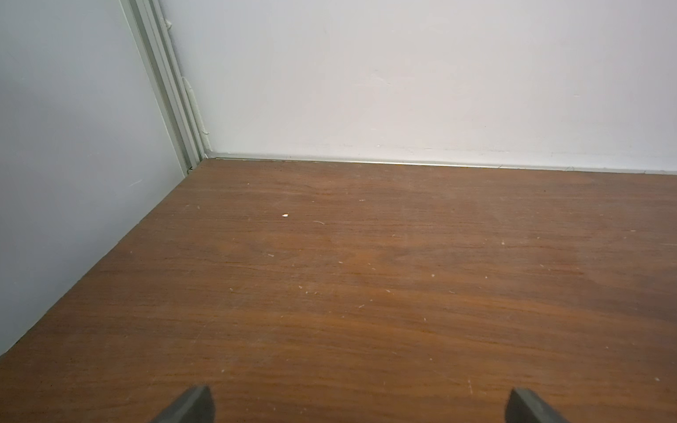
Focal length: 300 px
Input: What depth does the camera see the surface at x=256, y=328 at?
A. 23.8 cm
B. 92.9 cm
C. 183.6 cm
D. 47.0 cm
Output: A
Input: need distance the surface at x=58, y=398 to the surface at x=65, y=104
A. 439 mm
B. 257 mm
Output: B
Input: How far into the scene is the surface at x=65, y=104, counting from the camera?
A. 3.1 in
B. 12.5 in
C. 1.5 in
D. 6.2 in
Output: B
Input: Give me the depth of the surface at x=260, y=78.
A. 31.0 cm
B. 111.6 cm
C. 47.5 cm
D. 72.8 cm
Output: C
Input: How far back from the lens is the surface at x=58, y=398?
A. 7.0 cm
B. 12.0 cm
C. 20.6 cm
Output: C
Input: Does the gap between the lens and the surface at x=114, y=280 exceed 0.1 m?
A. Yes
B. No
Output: A
